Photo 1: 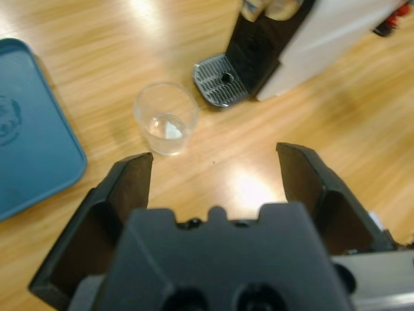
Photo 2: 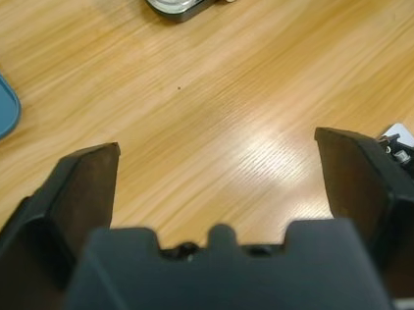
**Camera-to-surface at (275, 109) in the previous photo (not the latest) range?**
351 mm.

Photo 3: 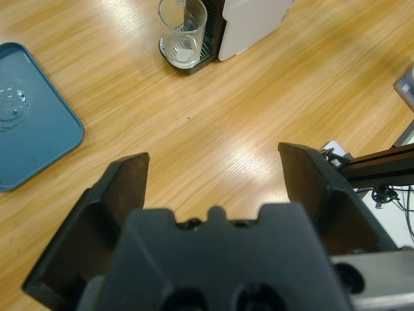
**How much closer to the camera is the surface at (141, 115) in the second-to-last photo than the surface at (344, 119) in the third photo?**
69 mm.

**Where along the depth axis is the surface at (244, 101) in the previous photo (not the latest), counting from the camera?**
380 mm.

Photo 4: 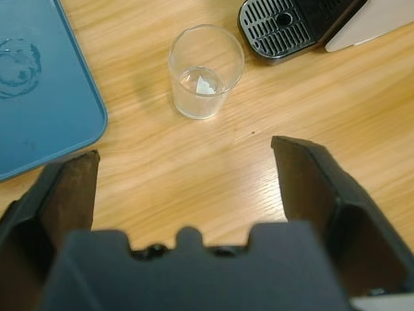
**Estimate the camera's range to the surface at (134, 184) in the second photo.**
339 mm.

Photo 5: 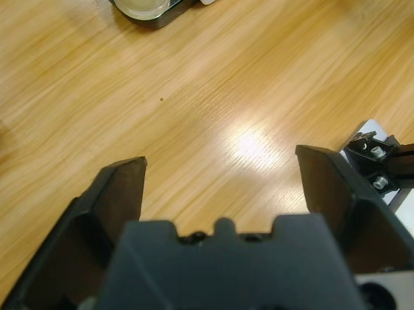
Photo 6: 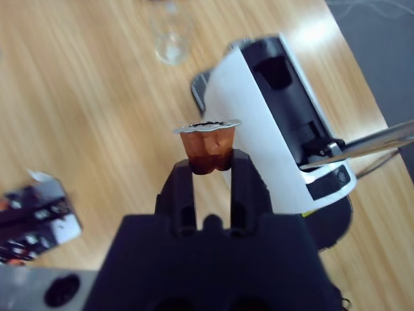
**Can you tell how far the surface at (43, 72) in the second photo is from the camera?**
350 mm.

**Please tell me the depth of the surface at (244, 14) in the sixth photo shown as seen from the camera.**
469 mm.

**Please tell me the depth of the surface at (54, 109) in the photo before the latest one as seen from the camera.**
263 mm.

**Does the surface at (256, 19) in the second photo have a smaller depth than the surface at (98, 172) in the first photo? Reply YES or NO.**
NO.

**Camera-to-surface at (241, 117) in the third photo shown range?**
385 mm.

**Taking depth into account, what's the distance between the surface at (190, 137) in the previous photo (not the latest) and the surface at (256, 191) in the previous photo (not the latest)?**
112 mm.

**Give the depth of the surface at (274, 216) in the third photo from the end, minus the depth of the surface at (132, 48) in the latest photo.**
-90 mm.

